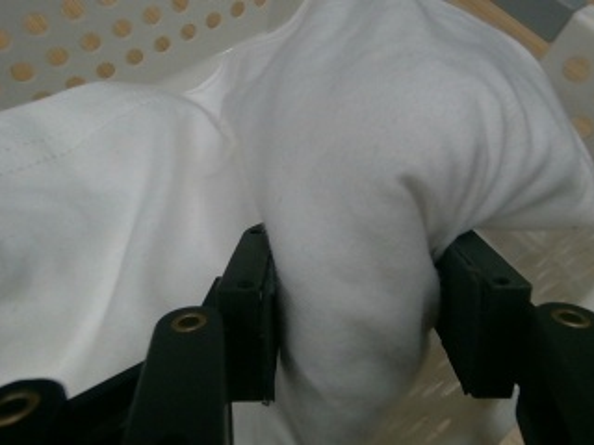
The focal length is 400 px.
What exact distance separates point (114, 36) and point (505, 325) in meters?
0.194

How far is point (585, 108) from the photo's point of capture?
0.140 meters

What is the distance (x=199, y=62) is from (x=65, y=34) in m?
0.068

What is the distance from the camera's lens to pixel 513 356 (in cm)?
6.9

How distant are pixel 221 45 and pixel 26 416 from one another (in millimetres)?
210

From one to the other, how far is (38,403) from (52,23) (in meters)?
0.164

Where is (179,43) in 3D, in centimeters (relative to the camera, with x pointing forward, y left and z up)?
(20.7, 5.9, 9.1)

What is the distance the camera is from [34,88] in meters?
0.180

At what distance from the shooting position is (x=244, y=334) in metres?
0.073

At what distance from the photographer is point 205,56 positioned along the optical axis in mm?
222

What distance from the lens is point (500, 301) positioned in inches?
2.64

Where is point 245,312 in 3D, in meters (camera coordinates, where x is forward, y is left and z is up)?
(0.072, 0.009, -0.016)

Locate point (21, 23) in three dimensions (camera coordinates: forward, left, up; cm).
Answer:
(15.9, 10.5, 7.6)

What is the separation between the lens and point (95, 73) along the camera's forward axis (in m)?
0.191

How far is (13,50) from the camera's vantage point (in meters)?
0.164

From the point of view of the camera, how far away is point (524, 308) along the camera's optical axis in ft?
0.222
